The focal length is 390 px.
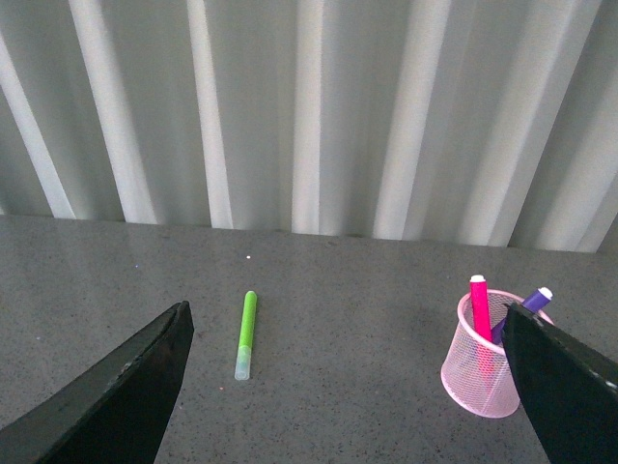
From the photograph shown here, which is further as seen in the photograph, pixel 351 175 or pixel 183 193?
pixel 183 193

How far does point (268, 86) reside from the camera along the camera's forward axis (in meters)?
0.581

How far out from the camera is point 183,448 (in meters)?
0.344

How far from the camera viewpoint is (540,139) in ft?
1.876

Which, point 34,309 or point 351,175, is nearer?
point 34,309

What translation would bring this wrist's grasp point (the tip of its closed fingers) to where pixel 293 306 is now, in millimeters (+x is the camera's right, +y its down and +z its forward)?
(-30, 71, 415)

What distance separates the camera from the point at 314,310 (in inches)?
20.13

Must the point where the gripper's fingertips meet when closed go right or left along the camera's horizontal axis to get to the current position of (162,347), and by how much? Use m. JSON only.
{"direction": "left", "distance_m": 0.040}

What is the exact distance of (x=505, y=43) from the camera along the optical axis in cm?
53.2

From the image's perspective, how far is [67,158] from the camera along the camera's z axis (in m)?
0.635

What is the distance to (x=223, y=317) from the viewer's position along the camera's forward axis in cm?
49.3

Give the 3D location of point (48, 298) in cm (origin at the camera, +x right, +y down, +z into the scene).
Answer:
(-34.9, 8.1, 51.2)

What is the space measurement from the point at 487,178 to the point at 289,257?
1.149ft

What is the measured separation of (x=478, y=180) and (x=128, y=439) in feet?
2.199

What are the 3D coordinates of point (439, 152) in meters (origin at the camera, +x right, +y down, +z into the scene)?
(0.206, -0.135, 0.607)

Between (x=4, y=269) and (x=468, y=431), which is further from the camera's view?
(x=4, y=269)

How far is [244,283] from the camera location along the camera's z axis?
21.82 inches

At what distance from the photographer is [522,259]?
0.648 metres

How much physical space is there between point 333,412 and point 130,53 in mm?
540

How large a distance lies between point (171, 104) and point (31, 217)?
1.137ft

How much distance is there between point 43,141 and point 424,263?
63.1cm

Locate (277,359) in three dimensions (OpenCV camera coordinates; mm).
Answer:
(-36, 138, 439)

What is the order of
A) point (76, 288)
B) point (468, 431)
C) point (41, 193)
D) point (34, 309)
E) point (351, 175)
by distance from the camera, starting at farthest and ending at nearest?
point (41, 193), point (351, 175), point (76, 288), point (34, 309), point (468, 431)

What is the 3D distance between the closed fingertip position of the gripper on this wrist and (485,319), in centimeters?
29.3

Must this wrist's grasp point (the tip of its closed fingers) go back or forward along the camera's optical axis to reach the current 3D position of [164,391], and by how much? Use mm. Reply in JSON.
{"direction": "back", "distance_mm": 17}

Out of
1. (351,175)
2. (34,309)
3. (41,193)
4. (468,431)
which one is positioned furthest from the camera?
(41,193)

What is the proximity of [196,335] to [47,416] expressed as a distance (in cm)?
42.2
